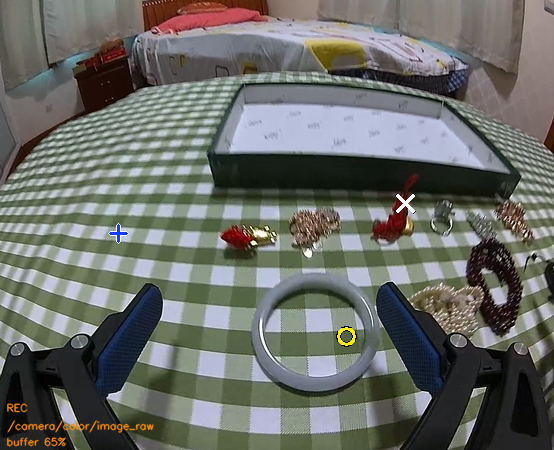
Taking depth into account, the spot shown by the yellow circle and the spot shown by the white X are eleven centimetres apart.
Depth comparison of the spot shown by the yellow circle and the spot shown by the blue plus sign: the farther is the spot shown by the blue plus sign.
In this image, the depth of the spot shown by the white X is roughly eighteen centimetres.
